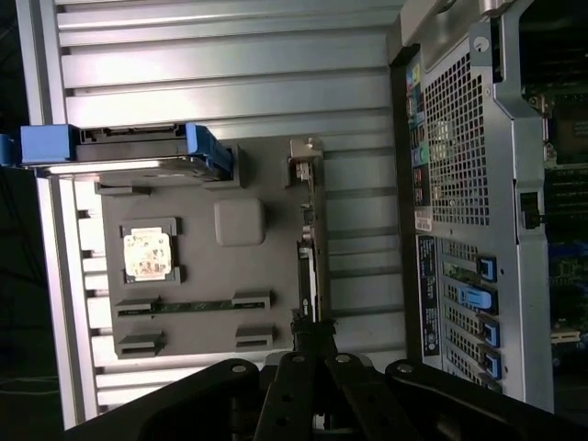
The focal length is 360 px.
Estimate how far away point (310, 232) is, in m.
0.287
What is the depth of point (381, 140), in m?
0.356
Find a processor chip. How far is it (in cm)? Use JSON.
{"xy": [148, 248], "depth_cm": 33.9}
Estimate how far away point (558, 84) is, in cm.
33.8
